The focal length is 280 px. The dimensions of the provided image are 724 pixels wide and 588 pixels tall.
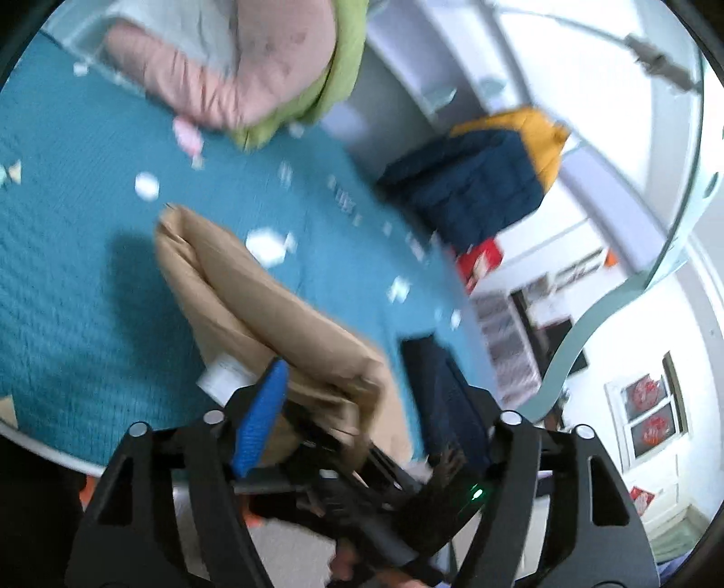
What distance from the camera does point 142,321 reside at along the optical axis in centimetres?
23.7

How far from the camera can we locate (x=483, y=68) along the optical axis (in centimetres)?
84.2

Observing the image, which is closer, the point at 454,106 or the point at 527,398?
the point at 454,106

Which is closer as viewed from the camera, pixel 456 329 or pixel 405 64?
pixel 405 64

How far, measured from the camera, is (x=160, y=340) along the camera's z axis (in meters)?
0.25

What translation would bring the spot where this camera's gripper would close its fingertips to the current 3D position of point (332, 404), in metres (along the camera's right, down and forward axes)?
(-0.018, 0.037, 0.036)

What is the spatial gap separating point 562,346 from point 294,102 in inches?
50.71

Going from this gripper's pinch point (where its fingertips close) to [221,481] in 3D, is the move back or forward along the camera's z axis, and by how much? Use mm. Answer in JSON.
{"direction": "back", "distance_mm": 81}

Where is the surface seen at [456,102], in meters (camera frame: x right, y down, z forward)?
(0.406, -0.812, 0.946)

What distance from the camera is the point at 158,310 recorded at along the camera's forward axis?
0.26m

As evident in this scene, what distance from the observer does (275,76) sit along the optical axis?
1.294 feet

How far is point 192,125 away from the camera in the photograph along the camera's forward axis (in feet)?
1.34

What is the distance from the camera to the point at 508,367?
1.12 m

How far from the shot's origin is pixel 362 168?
119.3 cm

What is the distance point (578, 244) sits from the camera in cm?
182.1

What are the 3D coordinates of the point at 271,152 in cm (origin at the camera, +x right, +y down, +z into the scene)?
(-23.1, -35.3, 62.1)

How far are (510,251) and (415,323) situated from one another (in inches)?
64.93

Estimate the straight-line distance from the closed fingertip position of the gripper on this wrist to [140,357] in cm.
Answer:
25.3

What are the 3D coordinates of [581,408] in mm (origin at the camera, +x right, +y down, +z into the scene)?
(2046, 1094, 1818)

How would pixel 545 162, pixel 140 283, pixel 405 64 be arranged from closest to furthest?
pixel 140 283, pixel 405 64, pixel 545 162

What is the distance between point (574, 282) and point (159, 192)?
115.49 inches

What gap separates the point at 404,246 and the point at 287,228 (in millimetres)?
661

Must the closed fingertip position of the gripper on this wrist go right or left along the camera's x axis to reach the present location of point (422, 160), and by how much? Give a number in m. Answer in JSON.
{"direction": "right", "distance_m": 0.218}

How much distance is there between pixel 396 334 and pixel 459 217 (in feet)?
2.27

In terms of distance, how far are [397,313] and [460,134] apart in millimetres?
666

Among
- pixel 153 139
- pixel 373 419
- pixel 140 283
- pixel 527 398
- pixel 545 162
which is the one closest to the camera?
pixel 373 419

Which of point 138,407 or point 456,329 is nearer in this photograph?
point 138,407
